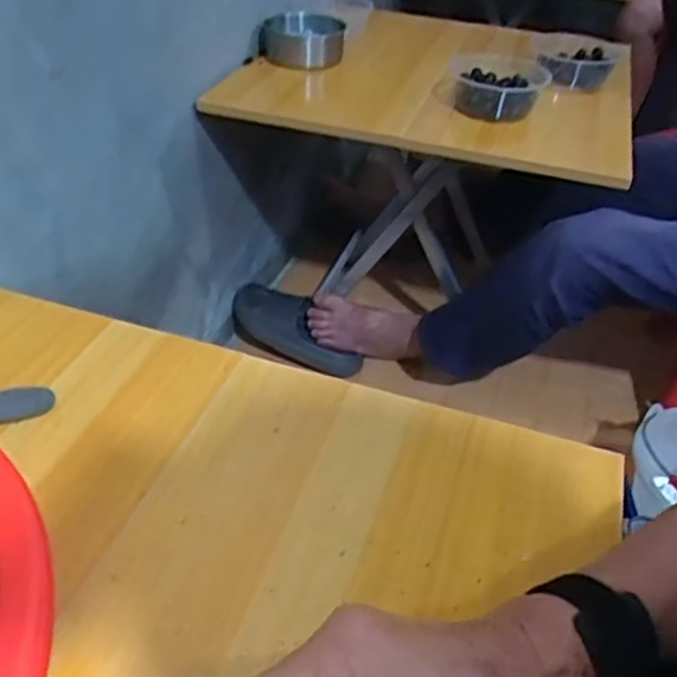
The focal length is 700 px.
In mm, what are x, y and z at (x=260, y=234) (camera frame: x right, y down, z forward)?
(-160, -213, 1437)

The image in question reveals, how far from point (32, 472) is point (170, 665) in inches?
6.70

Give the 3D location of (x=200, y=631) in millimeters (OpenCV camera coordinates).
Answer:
(-76, 162, 387)

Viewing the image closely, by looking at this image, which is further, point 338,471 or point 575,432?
point 575,432

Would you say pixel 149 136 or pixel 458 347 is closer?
pixel 149 136

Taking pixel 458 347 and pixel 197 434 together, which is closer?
pixel 197 434

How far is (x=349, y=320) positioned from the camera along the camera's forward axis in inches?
51.98

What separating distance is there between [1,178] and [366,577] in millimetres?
533

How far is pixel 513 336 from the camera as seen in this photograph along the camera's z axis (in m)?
1.102

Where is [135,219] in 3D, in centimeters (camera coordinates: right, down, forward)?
(-28.0, -16.4, 97.2)

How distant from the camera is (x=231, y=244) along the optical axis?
1.316 meters

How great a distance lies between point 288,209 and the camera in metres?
1.668

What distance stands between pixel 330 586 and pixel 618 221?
748 millimetres

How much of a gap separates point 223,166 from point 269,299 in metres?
0.300

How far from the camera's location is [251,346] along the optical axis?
1.379 m

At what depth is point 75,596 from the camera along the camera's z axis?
15.57 inches

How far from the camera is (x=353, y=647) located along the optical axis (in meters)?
0.287

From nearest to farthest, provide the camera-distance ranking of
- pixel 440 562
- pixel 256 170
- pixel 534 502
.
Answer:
pixel 440 562 → pixel 534 502 → pixel 256 170

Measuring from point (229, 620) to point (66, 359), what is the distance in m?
0.288

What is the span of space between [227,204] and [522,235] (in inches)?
28.13

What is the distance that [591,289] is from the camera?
990 mm

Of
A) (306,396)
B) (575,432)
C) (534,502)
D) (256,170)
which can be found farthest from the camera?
(256,170)

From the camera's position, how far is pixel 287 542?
1.427 ft
